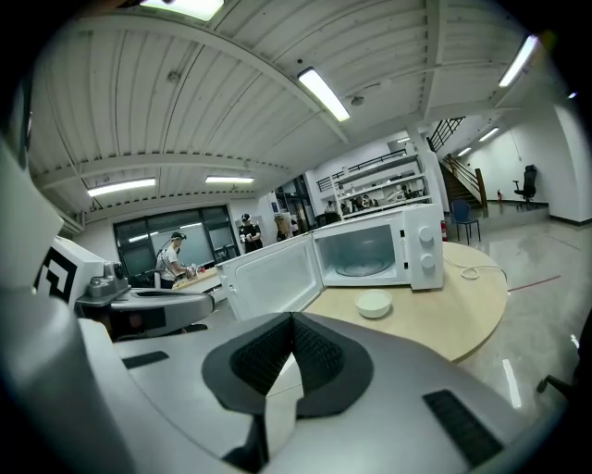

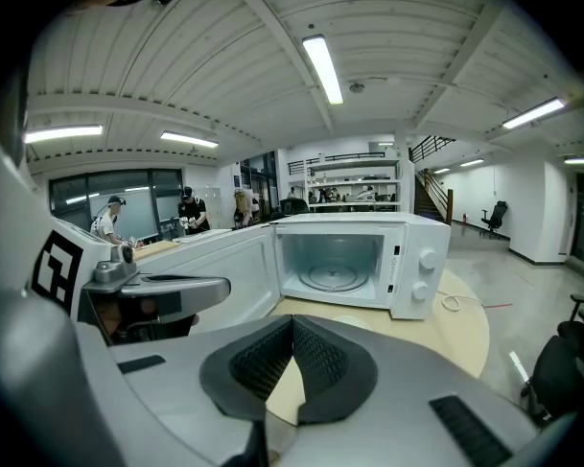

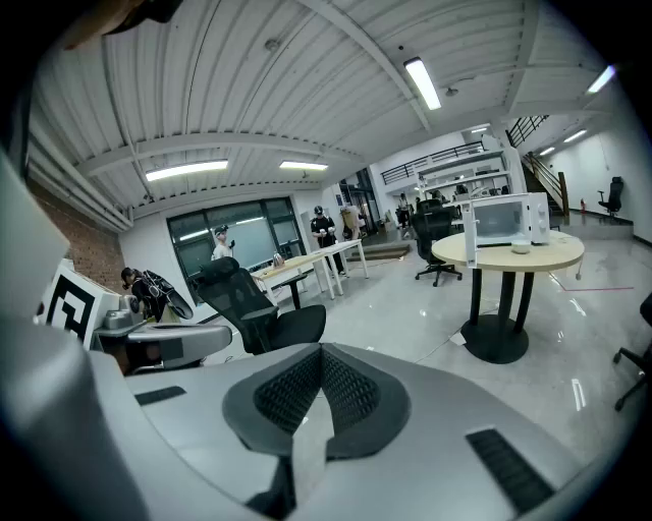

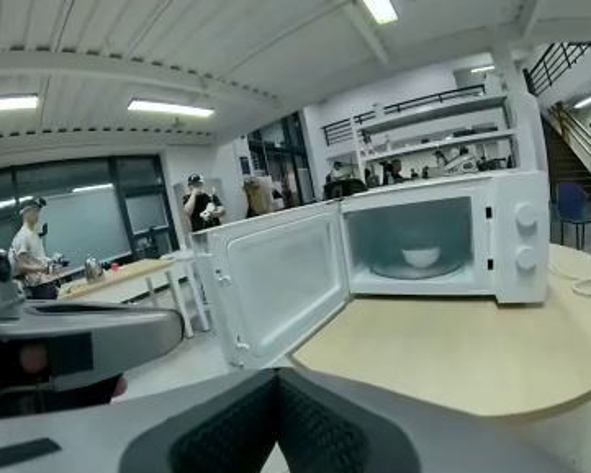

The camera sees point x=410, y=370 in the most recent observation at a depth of 0.32 m.
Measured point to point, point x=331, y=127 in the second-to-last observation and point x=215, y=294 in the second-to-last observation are 3.10 m apart.
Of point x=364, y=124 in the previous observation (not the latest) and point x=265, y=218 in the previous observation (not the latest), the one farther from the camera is point x=265, y=218 in the previous observation (not the latest).
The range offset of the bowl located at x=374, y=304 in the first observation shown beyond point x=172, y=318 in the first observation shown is 0.22 m.
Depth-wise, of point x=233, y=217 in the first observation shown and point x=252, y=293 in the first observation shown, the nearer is point x=252, y=293 in the first observation shown.
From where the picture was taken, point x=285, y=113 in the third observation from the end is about 2.43 m away.
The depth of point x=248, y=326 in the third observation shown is 0.97 m.
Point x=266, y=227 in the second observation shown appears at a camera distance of 0.38 m.
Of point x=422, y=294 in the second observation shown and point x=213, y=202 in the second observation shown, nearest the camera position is point x=422, y=294 in the second observation shown.
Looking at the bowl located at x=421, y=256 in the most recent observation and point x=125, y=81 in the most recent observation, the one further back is point x=125, y=81 in the most recent observation.
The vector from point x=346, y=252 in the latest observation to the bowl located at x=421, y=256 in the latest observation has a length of 0.19 m.
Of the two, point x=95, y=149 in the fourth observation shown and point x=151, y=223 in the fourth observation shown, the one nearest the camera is point x=95, y=149 in the fourth observation shown.
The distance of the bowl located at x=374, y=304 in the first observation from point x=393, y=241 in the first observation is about 0.20 m.
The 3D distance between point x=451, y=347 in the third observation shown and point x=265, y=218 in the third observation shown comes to 4.76 m.
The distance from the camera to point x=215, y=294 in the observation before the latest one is 0.95 m.
